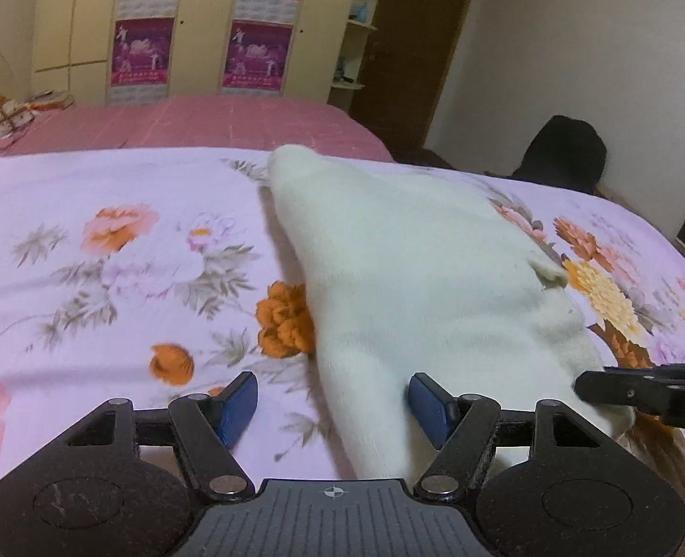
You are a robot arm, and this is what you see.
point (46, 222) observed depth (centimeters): 23.2
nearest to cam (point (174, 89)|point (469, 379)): point (469, 379)
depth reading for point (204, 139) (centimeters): 110.9
